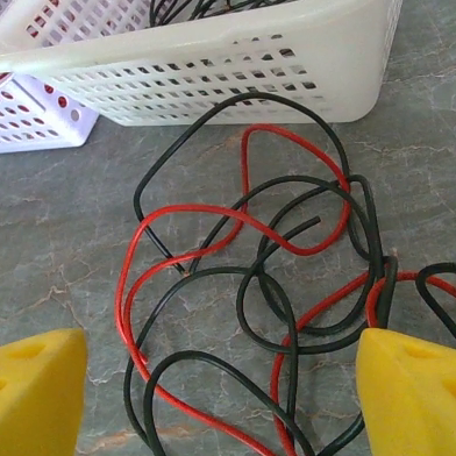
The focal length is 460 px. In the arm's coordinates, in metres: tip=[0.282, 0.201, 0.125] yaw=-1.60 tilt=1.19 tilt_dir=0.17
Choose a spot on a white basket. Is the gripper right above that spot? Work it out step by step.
White basket: at (72, 31)
Spot straight below the gripper: (351, 437)
Gap right in the picture ≈ -0.137 m
Gap up in the picture ≈ 0.259 m
Picture right, in the arm's axes = (cos(yaw), sin(yaw)) = (cos(-1.60), sin(-1.60)) = (-0.029, -1.000)
Picture up, in the arm's axes = (-sin(yaw), cos(yaw)) = (1.000, -0.029)
Move = gap right × picture right + gap up × picture up = -0.137 × (-0.029, -1.000) + 0.259 × (1.000, -0.029) = (0.263, 0.129) m
Goal = tip + move = (0.282, 0.201) + (0.263, 0.129) = (0.545, 0.330) m
Length of the move = √(0.263² + 0.129²) = 0.293 m
Lined up (within 0.02 m)? 0.293 ≥ 0.02, so no
